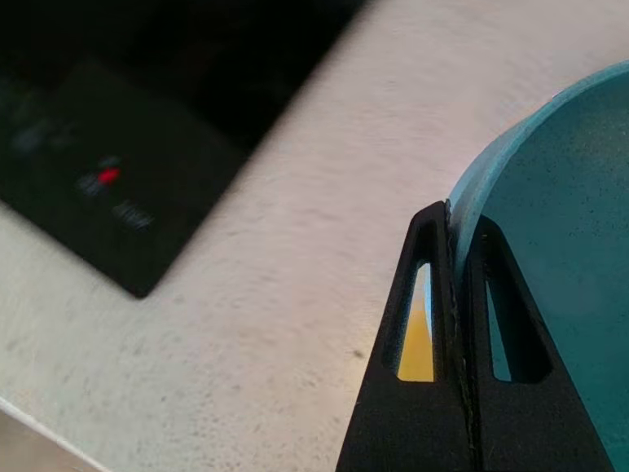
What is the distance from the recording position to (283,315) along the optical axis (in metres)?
0.37

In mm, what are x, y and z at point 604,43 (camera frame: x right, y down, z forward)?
(203, -135, 345)

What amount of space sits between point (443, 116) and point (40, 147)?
0.871 ft

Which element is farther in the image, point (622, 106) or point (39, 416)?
point (39, 416)

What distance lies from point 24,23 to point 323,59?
19.3 cm

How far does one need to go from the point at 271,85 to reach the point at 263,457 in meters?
0.25

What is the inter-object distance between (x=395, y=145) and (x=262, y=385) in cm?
18.7

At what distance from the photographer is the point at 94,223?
0.37 meters

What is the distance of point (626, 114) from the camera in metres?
0.13

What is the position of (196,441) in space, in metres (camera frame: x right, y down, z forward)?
(-0.077, 0.138, 0.369)

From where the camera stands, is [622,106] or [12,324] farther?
[12,324]

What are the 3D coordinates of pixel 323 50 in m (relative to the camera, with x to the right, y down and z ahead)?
(0.008, -0.126, 0.364)

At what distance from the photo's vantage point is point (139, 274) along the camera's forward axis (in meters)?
0.37

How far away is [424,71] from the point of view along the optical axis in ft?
1.17

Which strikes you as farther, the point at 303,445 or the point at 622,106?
the point at 303,445

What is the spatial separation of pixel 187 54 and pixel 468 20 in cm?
19.0

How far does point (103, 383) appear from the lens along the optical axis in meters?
0.37

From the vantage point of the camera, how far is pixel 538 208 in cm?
13.6

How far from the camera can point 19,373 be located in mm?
374

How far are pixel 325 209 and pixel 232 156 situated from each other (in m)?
0.07

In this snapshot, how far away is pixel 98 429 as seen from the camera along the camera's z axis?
0.37m
